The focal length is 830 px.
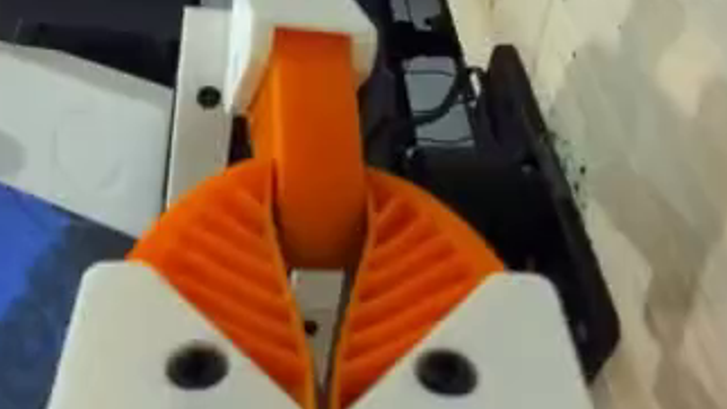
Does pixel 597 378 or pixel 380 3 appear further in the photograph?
pixel 380 3

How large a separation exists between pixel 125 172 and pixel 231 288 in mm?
174

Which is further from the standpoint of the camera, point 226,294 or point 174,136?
point 174,136

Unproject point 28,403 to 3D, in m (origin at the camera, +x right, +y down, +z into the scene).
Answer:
(-0.800, 0.473, 1.950)

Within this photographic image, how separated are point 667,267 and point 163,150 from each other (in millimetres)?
202

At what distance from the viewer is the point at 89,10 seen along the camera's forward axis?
2.473 metres

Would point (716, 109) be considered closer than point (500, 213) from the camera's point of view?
Yes

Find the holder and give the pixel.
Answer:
(287, 23)

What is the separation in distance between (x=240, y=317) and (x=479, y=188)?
12.29 inches

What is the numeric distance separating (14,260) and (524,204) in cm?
195.7

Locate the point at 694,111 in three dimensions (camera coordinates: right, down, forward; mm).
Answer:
(123, -35, 318)

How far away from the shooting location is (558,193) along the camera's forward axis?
417 millimetres

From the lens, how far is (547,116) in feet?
1.471

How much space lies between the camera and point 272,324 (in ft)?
0.403

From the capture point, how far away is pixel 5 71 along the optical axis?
0.941 feet

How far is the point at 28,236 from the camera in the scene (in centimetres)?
214.5

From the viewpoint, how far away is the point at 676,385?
0.335m

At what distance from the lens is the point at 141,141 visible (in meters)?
0.280
